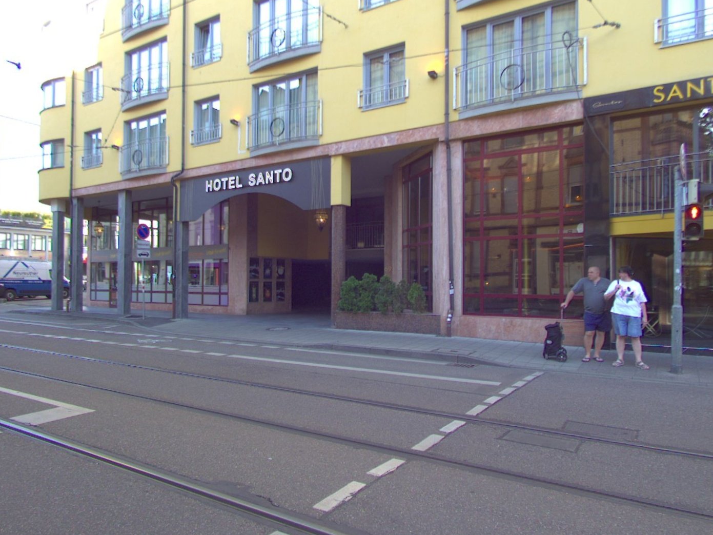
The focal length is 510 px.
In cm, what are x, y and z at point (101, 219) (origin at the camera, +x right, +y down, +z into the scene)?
(-1362, -251, 2682)

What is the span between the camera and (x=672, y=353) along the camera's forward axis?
10450 mm

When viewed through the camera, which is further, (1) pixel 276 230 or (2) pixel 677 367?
(1) pixel 276 230

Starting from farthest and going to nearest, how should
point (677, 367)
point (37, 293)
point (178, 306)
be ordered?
point (37, 293) > point (178, 306) > point (677, 367)

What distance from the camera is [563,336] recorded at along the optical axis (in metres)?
9.93

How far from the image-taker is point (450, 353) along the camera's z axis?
10.4m

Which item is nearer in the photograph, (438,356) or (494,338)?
(438,356)

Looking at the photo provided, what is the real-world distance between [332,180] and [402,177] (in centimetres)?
240

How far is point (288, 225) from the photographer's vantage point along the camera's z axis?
74.7 feet

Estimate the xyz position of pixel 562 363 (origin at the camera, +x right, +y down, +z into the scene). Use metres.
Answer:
(3.86, 1.76, 9.77)

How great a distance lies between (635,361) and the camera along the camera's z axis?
9.63m

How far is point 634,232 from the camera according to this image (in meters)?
10.7

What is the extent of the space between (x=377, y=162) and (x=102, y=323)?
1223 cm

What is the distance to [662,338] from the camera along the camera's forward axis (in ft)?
37.9

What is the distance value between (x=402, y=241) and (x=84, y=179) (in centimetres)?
1450

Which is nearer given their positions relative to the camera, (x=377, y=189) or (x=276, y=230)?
(x=377, y=189)

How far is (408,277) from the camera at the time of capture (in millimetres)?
15261

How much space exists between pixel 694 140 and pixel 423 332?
23.2 ft

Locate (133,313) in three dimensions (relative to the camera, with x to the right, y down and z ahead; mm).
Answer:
(-10055, 2001, 22592)

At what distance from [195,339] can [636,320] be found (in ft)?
34.1

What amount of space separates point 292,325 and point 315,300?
15288 millimetres

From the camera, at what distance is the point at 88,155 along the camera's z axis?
21700mm

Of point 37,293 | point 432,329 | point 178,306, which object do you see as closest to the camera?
point 432,329
